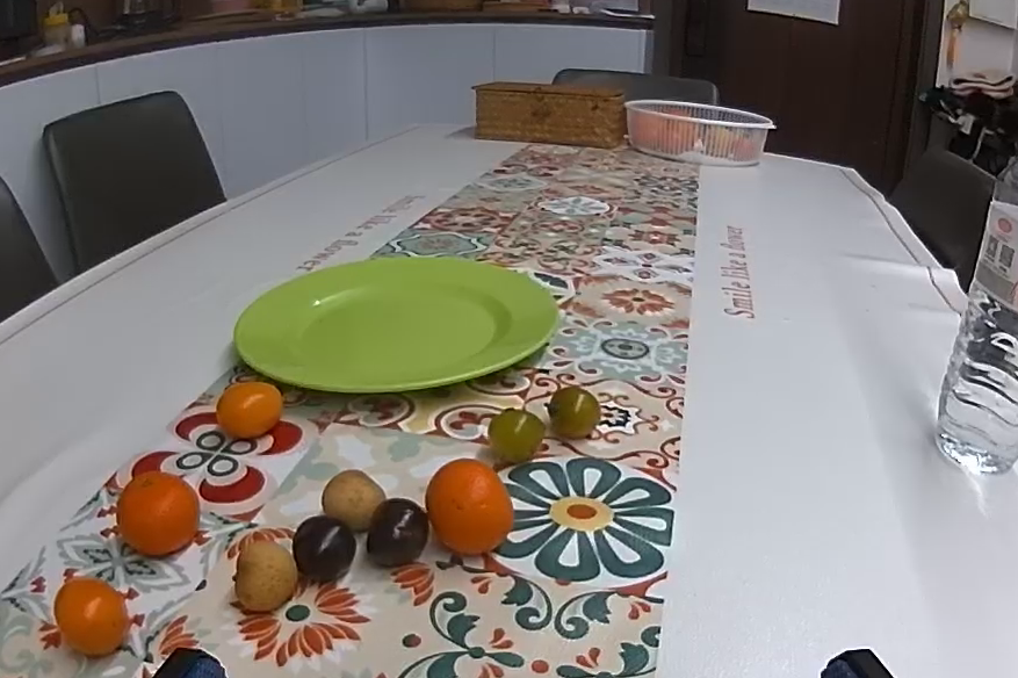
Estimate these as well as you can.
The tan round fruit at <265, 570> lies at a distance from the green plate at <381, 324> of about 0.268 m.
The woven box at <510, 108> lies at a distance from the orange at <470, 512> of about 1.062 m.
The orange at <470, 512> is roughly 0.034 m across.
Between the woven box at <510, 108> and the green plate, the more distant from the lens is the woven box.
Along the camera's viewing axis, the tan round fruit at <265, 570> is 0.265 m out.
